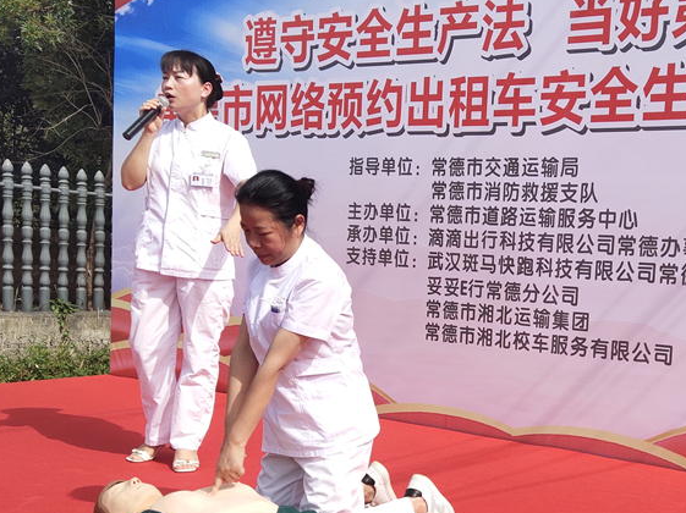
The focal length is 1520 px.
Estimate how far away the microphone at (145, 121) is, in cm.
574.0
